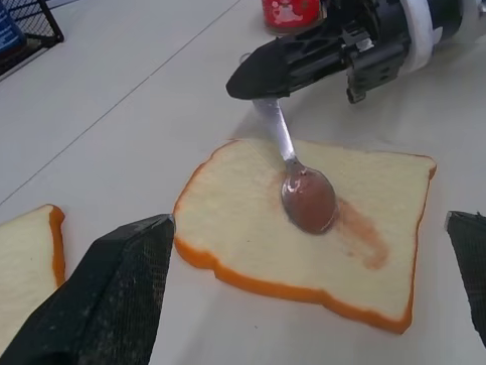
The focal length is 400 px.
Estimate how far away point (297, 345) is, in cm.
18.8
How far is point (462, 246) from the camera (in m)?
0.096
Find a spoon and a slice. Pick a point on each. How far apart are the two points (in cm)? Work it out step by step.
Spoon: at (309, 198), depth ≈ 21.9 cm
Slice: at (355, 269), depth ≈ 20.0 cm
Offset in the image plane ≈ 4.2 cm
Depth offset = 21.9 − 20.0 = 1.9 cm
Total distance = √(offset in the image plane² + depth offset²) = √(4.2² + 1.9²) = 4.6 cm
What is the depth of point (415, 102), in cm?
29.6
